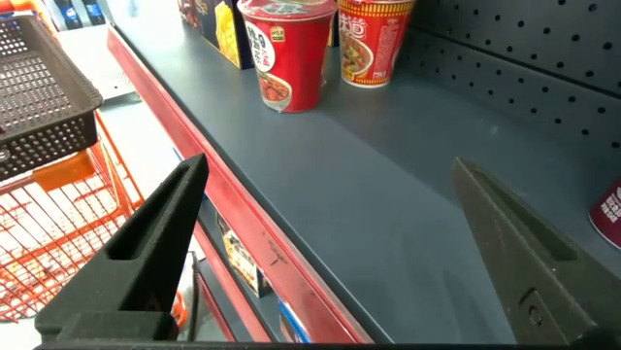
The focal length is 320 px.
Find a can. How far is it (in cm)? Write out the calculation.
Pixel: (374, 20)
Endpoints: (340, 43), (402, 43)
Apparent span = 402 - 340 = 62 px
Real span ≈ 8.0 cm
Distance = focal length * real span / apparent span = 320 * 8.0 / 62 = 41.3 cm
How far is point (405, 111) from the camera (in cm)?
38.6
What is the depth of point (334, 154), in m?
0.327
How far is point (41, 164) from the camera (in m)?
0.501
